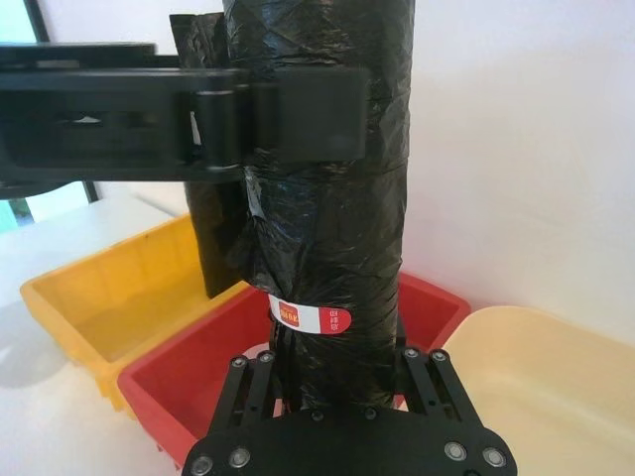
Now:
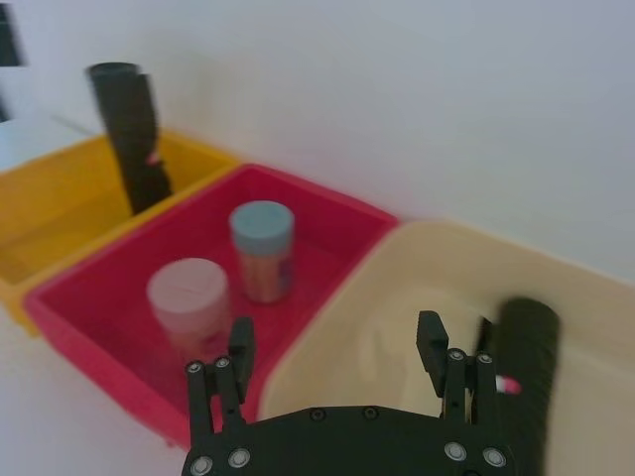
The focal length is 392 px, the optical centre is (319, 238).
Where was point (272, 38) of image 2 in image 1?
hidden
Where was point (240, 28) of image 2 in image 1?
hidden
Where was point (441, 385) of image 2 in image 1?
on the gripper
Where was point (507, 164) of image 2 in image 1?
out of view
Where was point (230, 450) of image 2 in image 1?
on the gripper
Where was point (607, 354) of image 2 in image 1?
out of view
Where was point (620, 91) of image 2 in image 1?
out of view
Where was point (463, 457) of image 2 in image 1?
on the gripper
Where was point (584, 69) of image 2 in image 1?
out of view
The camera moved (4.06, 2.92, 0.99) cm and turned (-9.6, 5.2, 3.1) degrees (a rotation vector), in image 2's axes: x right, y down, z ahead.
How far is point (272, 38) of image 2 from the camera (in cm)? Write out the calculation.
Same point in image 1: hidden, so can't triangulate
Estimated depth ≈ 35.2 cm
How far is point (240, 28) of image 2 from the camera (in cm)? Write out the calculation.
Same point in image 1: hidden, so can't triangulate
Estimated depth ≈ 36.2 cm
